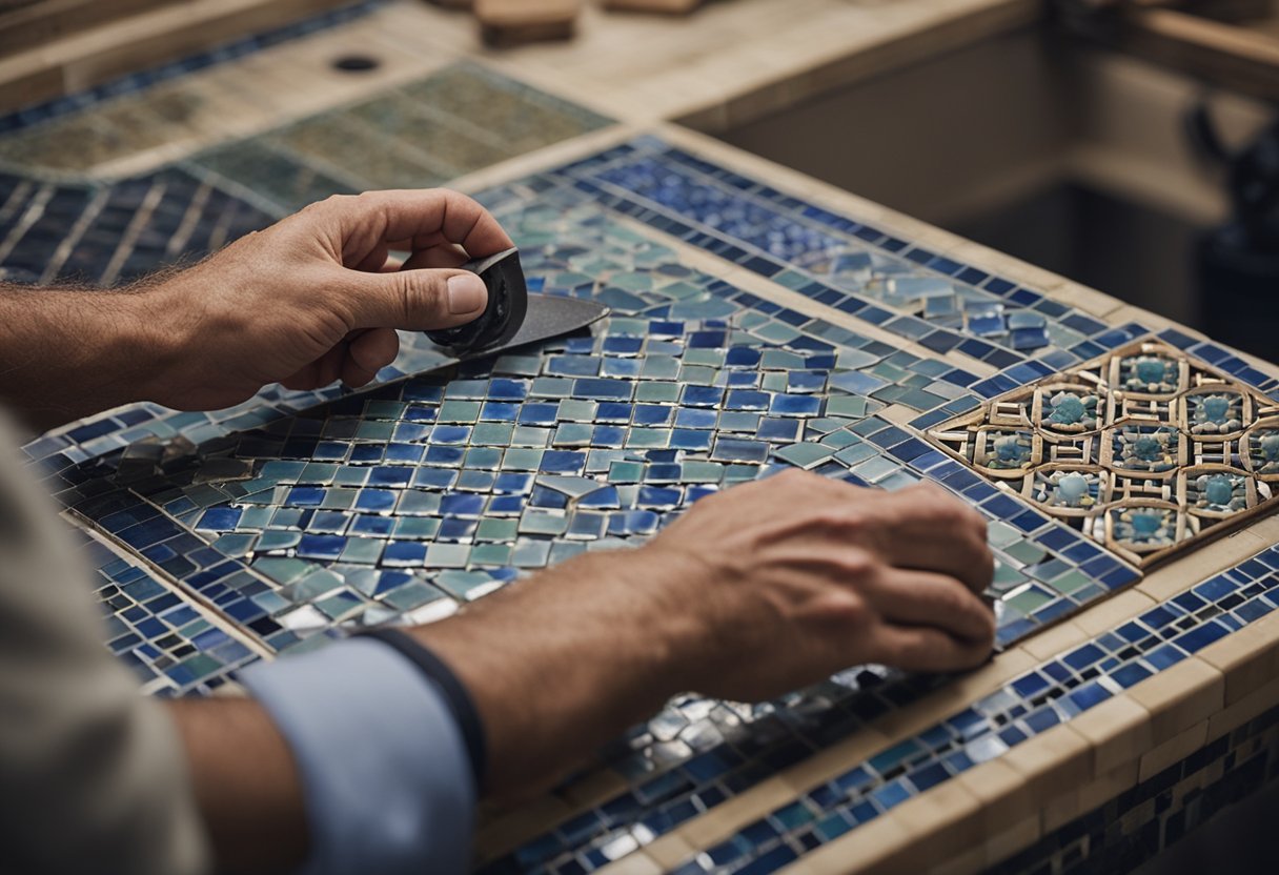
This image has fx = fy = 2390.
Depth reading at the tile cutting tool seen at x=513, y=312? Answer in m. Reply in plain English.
Estimated at 0.988 metres.
